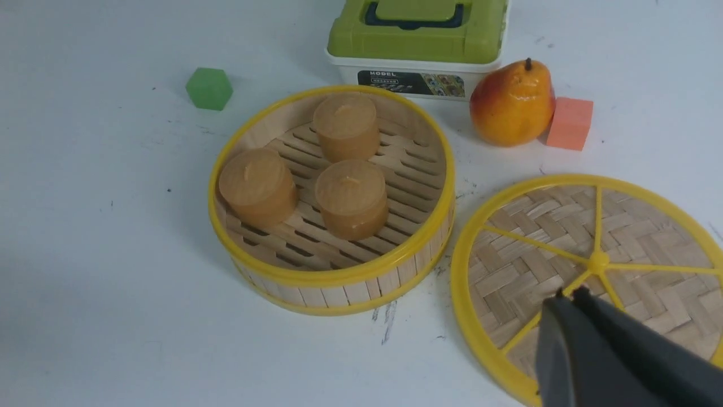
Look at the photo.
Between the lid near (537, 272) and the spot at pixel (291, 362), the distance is 215 millimetres.
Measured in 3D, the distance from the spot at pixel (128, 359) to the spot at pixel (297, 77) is 358 millimetres.
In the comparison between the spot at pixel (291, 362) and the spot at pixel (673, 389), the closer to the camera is the spot at pixel (673, 389).
